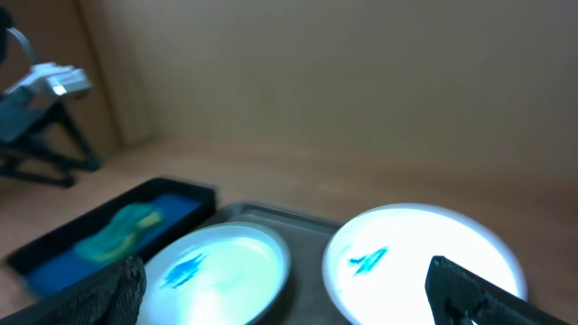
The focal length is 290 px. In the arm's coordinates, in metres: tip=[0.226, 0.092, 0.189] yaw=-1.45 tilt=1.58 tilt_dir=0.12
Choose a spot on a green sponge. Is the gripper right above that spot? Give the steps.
Green sponge: at (109, 245)
Where the gripper would land: below the image
Gap right in the image ≈ -0.282 m
Gap up in the image ≈ 0.258 m
Image right, in the arm's axes = (cos(yaw), sin(yaw)) = (cos(-1.45), sin(-1.45)) = (0.121, -0.993)
Image up, in the arm's axes = (-sin(yaw), cos(yaw)) = (0.993, 0.121)
Move = gap right · image right + gap up · image up = -0.282 · (0.121, -0.993) + 0.258 · (0.993, 0.121) = (0.222, 0.311) m
Goal = tip + move = (0.226, 0.092) + (0.222, 0.311) = (0.448, 0.403) m
Length of the move = √(0.222² + 0.311²) = 0.382 m
Lined up (within 0.02 m)? 0.382 ≥ 0.02, so no
